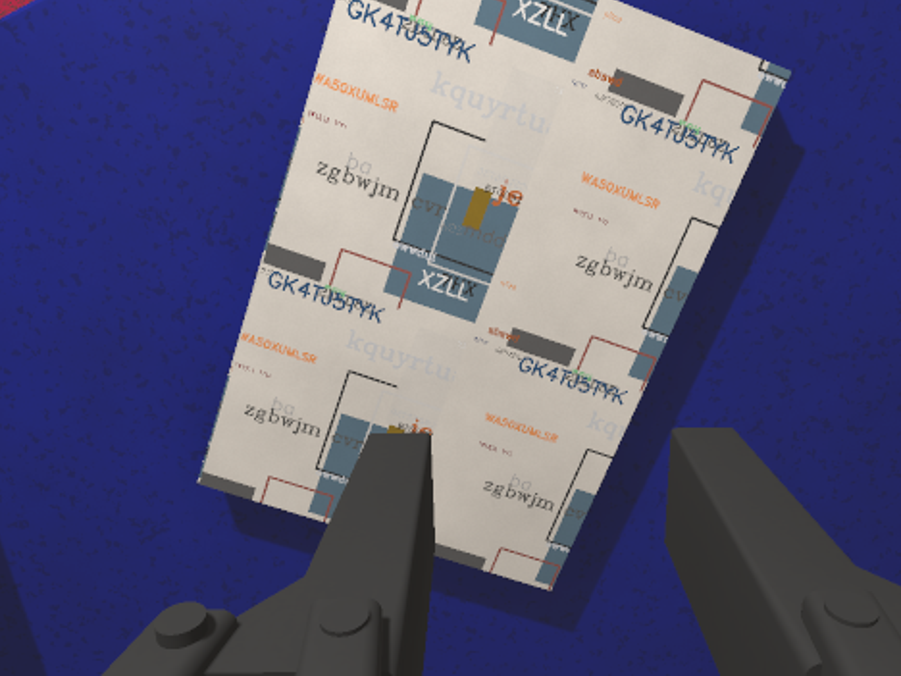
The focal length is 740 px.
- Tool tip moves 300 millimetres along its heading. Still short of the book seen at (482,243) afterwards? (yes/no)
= no
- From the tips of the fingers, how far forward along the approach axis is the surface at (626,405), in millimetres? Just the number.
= 165
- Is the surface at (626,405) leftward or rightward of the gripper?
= right
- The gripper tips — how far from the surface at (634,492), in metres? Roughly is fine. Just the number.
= 0.22
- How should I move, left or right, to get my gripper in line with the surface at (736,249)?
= right
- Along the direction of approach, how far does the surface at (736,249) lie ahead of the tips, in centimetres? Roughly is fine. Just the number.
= 18
